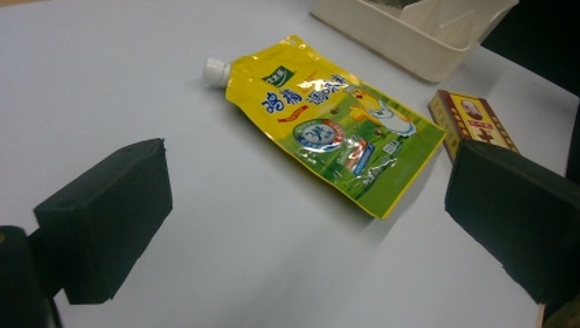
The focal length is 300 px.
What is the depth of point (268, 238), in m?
0.188
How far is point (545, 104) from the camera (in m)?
0.404
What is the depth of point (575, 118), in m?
0.402
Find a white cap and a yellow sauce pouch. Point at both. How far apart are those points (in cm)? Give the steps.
White cap: at (216, 70), depth ≈ 25.2 cm
Yellow sauce pouch: at (363, 141), depth ≈ 23.5 cm
Gap across the image ≈ 13.5 cm
Depth gap = 25.2 - 23.5 = 1.7 cm
Distance = √(gap across the image² + depth gap²) = √(13.5² + 1.7²) = 13.6 cm
